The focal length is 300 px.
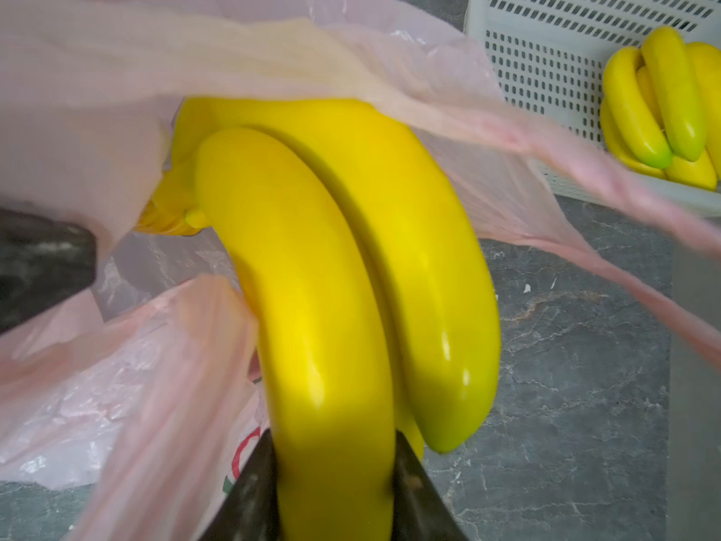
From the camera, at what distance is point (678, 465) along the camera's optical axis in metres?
0.36

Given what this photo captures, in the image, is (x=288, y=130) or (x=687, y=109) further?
(x=687, y=109)

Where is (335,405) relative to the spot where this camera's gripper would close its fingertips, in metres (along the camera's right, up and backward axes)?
(0.001, 0.024, 0.031)

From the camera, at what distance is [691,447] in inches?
14.44

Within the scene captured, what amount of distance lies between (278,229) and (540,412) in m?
0.37

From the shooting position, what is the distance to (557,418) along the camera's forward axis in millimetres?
336

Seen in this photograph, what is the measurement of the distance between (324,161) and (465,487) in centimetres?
34.0

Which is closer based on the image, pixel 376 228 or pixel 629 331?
pixel 376 228

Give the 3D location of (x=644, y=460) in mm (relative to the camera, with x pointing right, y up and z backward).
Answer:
(304, -191, -350)

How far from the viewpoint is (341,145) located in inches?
2.95

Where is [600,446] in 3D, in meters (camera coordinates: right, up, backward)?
(0.254, -0.174, -0.342)

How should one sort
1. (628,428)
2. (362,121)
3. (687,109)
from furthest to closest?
(628,428) → (687,109) → (362,121)

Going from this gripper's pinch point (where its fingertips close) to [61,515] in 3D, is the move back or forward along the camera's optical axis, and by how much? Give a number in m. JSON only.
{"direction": "forward", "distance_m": 0.140}

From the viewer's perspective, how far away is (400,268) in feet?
0.25

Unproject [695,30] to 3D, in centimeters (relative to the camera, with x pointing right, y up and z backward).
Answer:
(38.5, 25.8, -38.2)

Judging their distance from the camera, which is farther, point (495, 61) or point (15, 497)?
point (495, 61)

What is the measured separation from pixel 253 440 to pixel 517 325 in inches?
11.19

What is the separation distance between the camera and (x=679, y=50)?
0.32 meters

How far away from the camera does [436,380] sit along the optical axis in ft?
0.25

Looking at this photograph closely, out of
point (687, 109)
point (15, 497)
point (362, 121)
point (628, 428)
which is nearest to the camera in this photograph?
point (362, 121)

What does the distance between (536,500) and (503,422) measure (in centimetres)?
7.6

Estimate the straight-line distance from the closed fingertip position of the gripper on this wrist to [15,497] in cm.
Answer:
33.6

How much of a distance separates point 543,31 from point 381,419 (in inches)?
18.14

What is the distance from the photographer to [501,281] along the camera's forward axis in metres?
0.34

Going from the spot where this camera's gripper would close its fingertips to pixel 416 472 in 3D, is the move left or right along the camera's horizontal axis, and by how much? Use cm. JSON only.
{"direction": "right", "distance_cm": 2.0}

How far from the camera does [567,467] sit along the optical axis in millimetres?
331

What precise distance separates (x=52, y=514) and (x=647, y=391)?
59.5 cm
